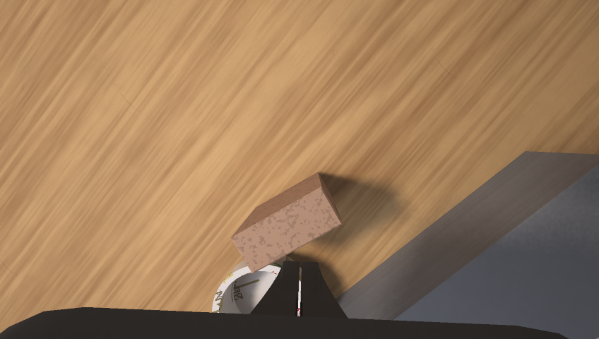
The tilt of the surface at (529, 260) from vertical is 90 deg.
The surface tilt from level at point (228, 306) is 84 deg.
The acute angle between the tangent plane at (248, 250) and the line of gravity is 90 deg.
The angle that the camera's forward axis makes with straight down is 5 deg.
